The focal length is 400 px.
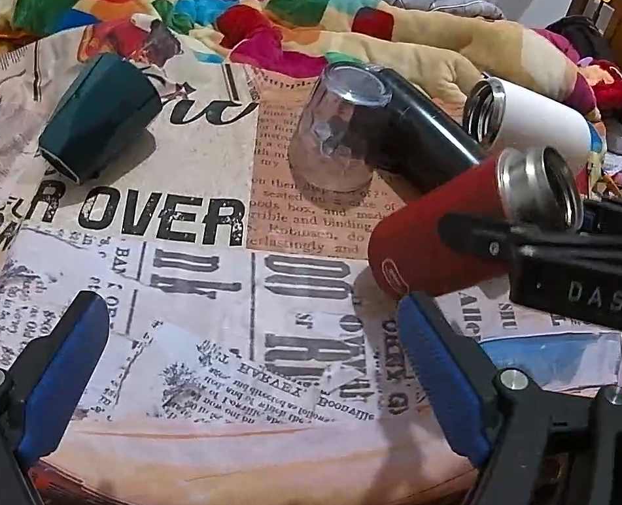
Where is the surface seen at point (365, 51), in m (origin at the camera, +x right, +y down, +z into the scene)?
(0.108, -0.352, 0.652)

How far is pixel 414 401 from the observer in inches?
9.33

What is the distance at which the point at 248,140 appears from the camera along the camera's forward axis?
330 mm

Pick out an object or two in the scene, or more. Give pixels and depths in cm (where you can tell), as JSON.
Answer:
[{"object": "clear cup", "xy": [337, 137]}, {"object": "red flask", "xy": [435, 246], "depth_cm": 19.9}, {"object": "dark green cup", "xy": [99, 127], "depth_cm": 24.3}, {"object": "newspaper-print cloth", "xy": [187, 291], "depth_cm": 24.5}]

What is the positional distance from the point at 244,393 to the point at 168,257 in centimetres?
10.4

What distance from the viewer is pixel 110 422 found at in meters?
0.189

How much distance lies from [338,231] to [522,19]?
212.4cm

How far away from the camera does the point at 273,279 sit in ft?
0.862

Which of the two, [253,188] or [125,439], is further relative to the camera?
[253,188]

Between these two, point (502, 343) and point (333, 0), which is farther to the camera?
point (333, 0)

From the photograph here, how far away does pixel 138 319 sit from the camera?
226mm

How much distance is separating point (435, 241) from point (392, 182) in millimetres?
151

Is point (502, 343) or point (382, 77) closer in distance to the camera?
point (502, 343)

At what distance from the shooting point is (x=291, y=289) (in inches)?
10.32

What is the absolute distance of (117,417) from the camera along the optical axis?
19.2 cm

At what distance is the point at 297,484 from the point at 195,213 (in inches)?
7.69

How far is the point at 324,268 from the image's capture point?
10.87 inches

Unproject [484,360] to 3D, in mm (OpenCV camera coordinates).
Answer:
(42, 27, 89)
